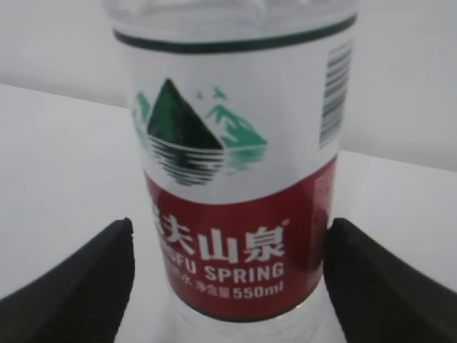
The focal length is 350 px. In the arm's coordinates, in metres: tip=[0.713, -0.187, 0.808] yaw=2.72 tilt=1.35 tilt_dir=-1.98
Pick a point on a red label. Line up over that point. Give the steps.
Red label: at (228, 258)
Spot straight below the gripper: (230, 321)
Error right in the image ~ 0.001 m
Error up in the image ~ -0.018 m (as if seen from straight overhead; perspective puts the point's pixel above the landing spot)
Image right, in the arm's axes = (cos(yaw), sin(yaw)) = (cos(2.72), sin(2.72)) = (-0.912, 0.409)
Image up, in the arm's axes = (-sin(yaw), cos(yaw)) = (-0.409, -0.912)
Move = error right * image right + error up * image up = 0.001 * (-0.912, 0.409) + (-0.018) * (-0.409, -0.912) = (0.006, 0.017) m
New position = tip + move = (0.713, -0.187) + (0.006, 0.017) = (0.719, -0.170) m
Length of the move = sqrt(0.006**2 + 0.017**2) = 0.018 m
Lined up before moving (within 0.02 m)? 0.018 < 0.02, so yes
